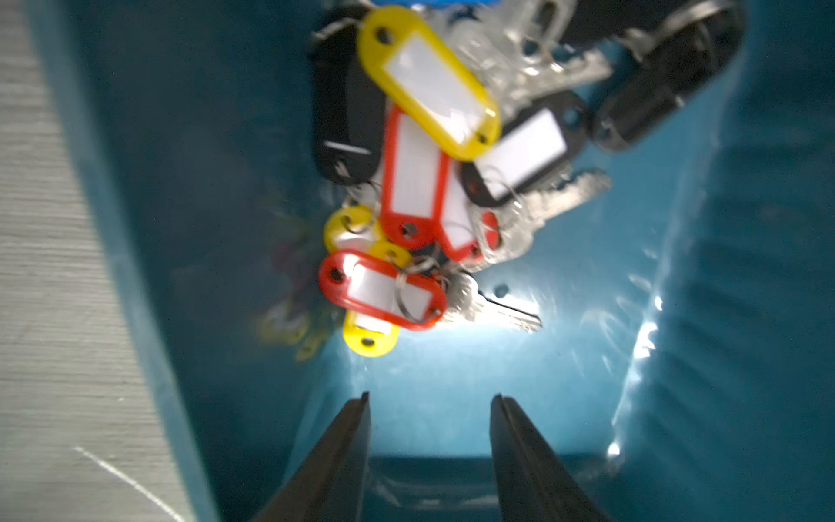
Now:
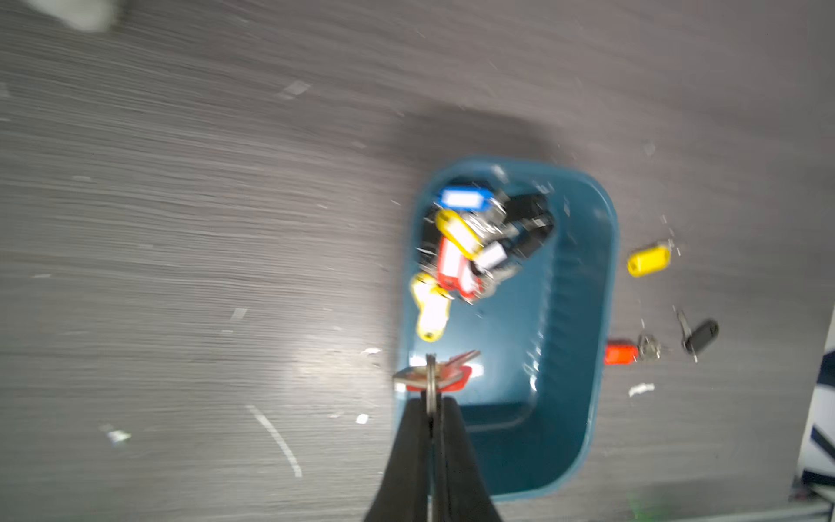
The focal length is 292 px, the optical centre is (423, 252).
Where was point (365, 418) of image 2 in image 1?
hidden
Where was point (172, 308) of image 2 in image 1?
out of view
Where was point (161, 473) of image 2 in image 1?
out of view
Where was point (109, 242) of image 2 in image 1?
out of view
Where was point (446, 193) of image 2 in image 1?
out of view
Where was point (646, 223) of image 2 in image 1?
out of view
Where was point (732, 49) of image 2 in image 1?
out of view
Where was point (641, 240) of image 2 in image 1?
out of view
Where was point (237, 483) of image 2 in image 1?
out of view
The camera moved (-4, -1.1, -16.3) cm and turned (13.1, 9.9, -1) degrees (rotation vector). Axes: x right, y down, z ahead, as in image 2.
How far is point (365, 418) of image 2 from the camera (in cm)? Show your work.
Match in image 1: hidden, so can't triangulate
Estimated depth ≈ 27.1 cm
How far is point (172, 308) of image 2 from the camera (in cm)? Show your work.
Match in image 1: out of view, so can't triangulate
Estimated depth ≈ 23.0 cm
